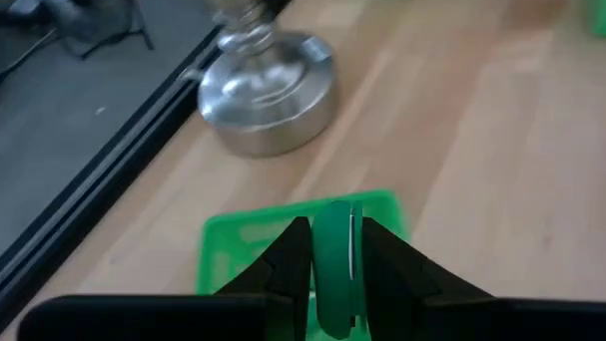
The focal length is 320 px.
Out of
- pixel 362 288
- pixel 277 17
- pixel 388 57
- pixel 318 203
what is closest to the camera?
pixel 362 288

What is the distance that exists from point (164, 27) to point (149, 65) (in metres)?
0.401

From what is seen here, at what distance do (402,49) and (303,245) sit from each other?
30.0cm

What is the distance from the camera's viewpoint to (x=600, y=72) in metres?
0.265

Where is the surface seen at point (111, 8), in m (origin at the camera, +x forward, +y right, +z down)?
(2.108, -1.254, -1.061)

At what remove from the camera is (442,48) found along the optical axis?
31.7cm

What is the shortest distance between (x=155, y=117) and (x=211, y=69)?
7.5 centimetres

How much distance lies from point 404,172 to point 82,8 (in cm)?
254.9

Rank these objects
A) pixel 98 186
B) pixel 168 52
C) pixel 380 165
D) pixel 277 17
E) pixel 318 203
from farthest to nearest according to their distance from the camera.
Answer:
pixel 168 52 → pixel 277 17 → pixel 98 186 → pixel 380 165 → pixel 318 203

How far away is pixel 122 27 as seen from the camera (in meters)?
2.211

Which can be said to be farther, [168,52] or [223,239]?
[168,52]

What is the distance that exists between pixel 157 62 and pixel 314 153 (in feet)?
6.755

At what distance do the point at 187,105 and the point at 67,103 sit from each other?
210.9cm

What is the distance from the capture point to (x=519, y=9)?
32.7cm

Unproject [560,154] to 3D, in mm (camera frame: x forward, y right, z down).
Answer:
(233, 187, -12)

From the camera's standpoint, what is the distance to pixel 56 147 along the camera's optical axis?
1.736 m

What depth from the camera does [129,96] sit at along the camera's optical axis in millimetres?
1866

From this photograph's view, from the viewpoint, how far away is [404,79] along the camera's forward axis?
0.996 feet

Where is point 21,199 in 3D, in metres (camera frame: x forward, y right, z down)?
(1.554, -1.373, 0.144)

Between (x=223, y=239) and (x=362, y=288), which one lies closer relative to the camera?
(x=362, y=288)

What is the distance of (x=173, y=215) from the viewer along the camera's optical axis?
0.267m

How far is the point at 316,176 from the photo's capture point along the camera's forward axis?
26.2cm

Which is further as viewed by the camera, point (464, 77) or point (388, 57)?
point (388, 57)
